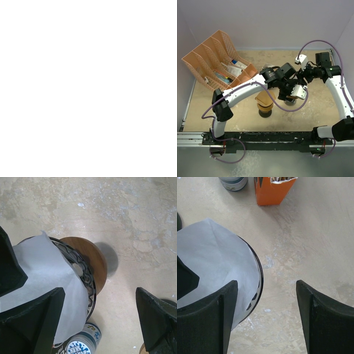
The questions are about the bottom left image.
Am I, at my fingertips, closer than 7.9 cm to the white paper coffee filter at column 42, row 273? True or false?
true
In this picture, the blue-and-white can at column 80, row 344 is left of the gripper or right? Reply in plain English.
The blue-and-white can at column 80, row 344 lies to the gripper's left.
